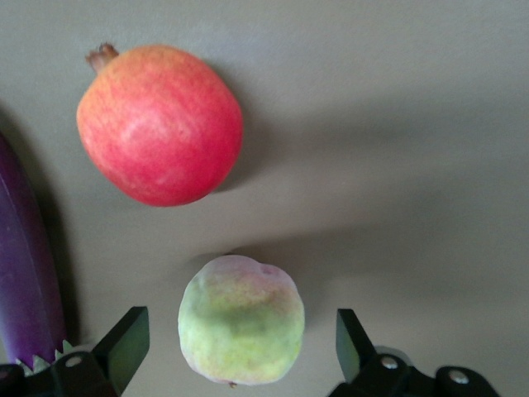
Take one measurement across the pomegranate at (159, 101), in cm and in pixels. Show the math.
Actual size ~ 7.2 cm
Opposite edges: (158, 205), (161, 45)
Apparent size = sqrt((161 - 158)**2 + (205 - 45)**2) = 160 px
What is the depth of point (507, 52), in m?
0.181
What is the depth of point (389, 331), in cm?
23.9
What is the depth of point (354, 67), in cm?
18.7
